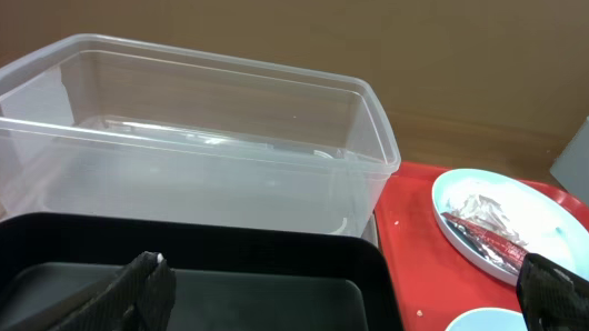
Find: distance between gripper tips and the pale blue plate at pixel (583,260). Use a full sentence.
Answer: Measured at the fingertips, my distance to the pale blue plate at pixel (583,260) is 15.4 inches.
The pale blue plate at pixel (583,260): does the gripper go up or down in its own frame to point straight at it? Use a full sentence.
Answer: In the gripper frame, the vertical direction toward the pale blue plate at pixel (583,260) is down.
